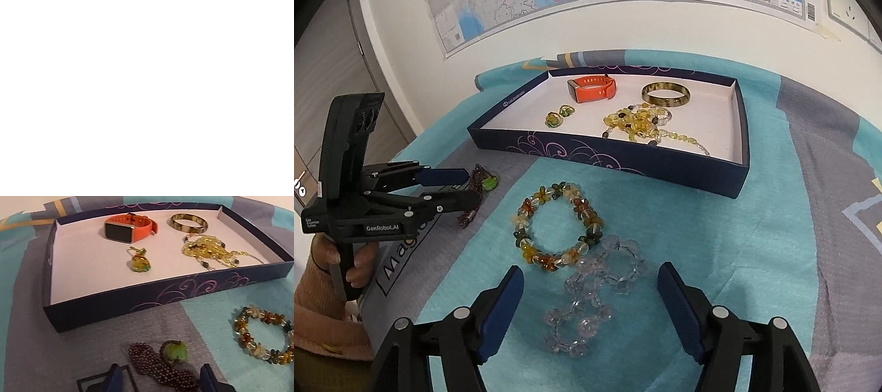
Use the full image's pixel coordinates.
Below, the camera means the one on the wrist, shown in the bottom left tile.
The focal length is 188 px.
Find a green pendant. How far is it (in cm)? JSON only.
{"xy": [174, 352], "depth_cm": 13.1}
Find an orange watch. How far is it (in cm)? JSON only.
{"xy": [129, 227], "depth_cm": 20.3}
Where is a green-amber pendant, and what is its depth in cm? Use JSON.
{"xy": [139, 262], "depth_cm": 18.7}
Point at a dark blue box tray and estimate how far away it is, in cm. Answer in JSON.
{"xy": [159, 300], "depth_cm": 15.8}
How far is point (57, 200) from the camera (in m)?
0.24
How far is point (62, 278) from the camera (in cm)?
17.6
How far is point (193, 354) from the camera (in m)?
0.14
